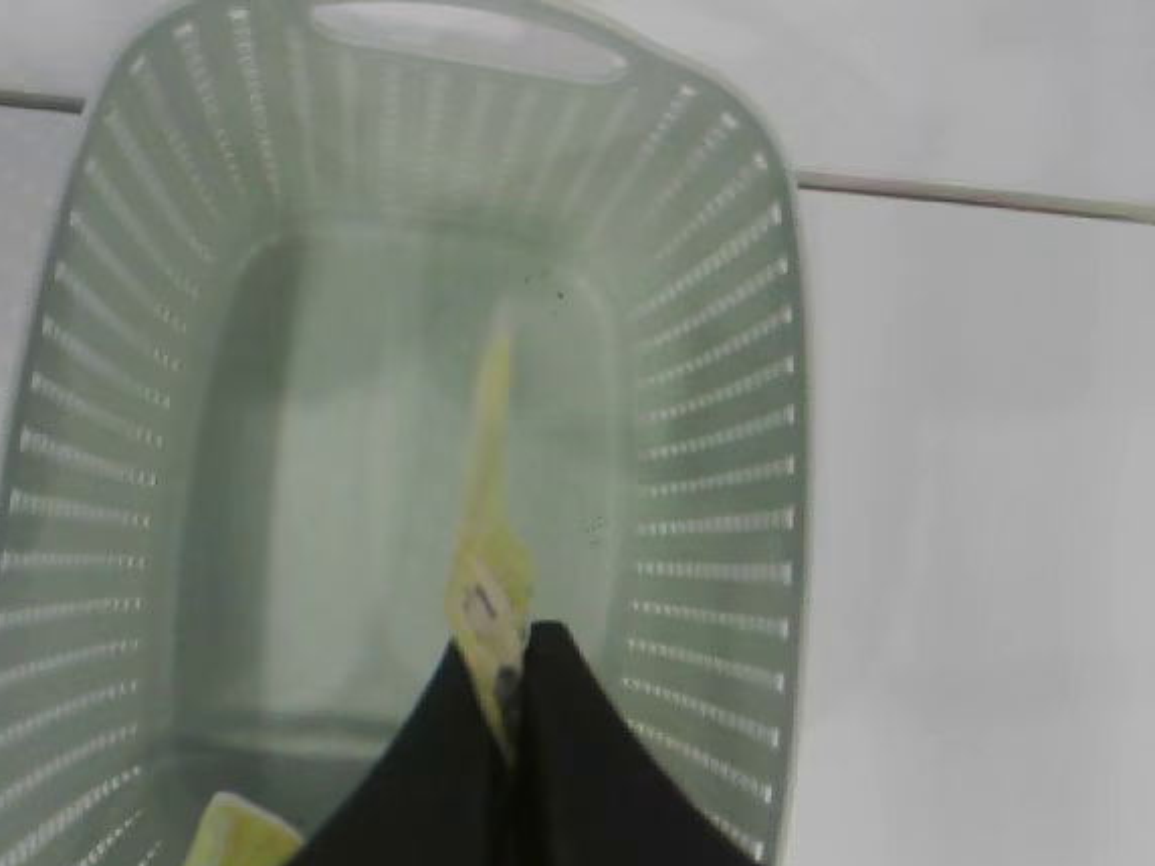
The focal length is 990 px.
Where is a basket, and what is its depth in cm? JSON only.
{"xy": [313, 196], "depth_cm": 27.5}
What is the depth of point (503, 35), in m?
0.300
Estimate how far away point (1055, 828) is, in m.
0.298
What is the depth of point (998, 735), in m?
0.299
